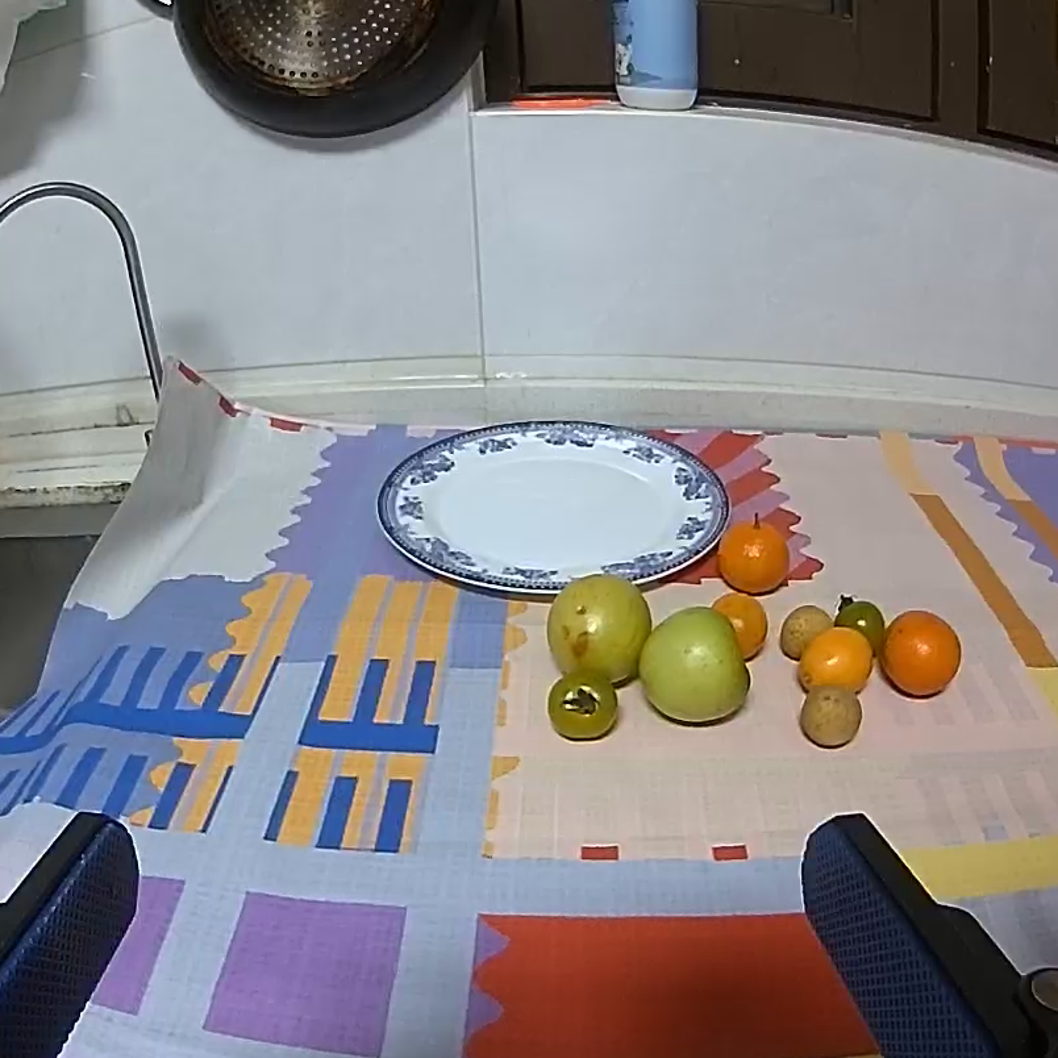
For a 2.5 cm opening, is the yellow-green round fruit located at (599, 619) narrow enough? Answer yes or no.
no
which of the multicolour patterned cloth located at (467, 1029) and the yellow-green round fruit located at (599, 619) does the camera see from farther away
yellow-green round fruit
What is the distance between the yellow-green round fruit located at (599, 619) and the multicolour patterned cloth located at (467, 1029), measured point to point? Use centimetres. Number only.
18.2
